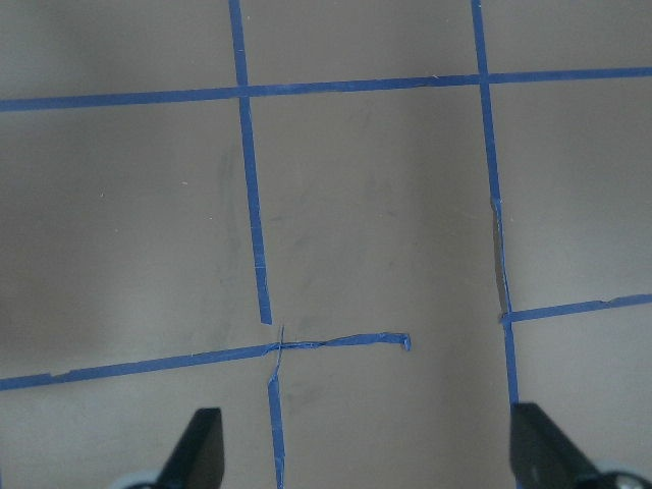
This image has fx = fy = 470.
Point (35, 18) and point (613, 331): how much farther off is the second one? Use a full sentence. Measured from the camera, point (613, 331) sits behind point (35, 18) by 85 mm.
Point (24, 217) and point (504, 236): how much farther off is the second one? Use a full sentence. Measured from the camera, point (504, 236) sits behind point (24, 217) by 64 mm.
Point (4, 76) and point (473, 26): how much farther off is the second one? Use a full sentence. Measured from the camera, point (473, 26) sits behind point (4, 76) by 61 mm.
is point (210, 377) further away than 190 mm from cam Yep
